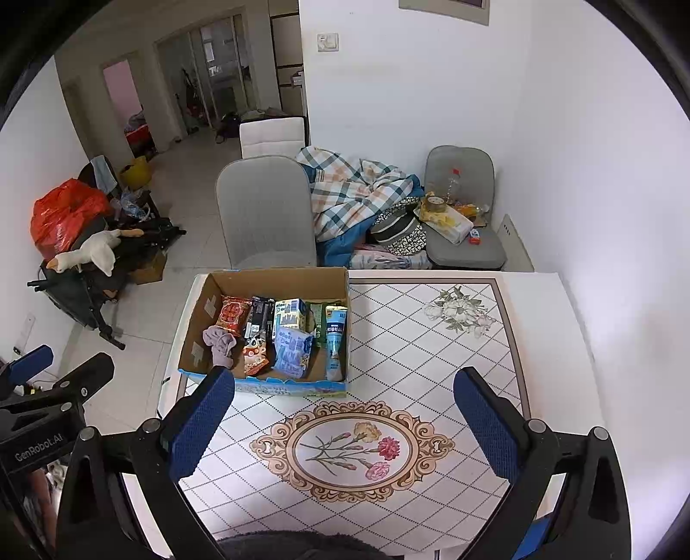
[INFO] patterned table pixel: (431, 344)
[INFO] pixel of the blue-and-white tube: (334, 340)
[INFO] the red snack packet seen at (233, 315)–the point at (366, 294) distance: 32.5 cm.
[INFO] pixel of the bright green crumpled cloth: Bright green crumpled cloth not found.
